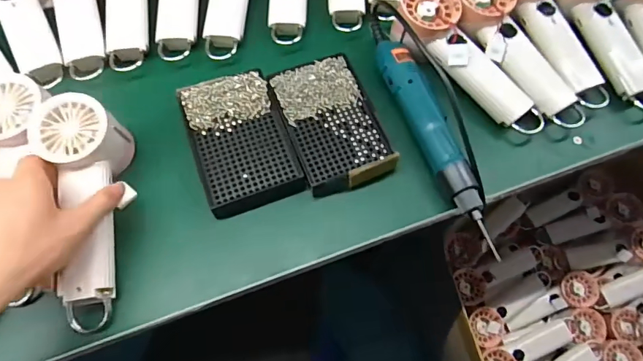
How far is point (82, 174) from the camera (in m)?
0.35
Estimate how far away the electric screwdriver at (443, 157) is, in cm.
42.6
